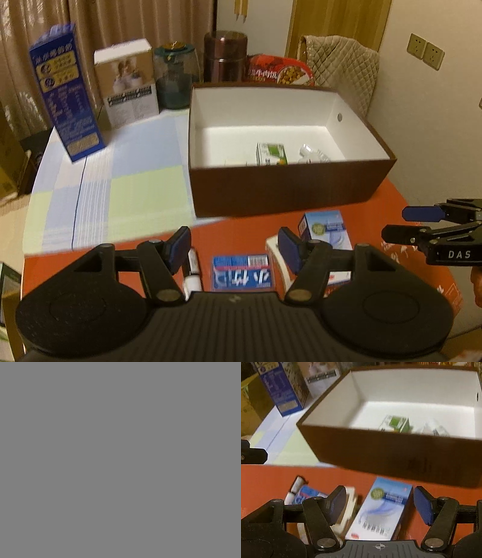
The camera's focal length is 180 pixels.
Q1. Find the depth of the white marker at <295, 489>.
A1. 14.6 inches

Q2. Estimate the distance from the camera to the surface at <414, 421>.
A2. 16.9 inches

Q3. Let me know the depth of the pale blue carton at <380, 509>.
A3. 10.6 inches

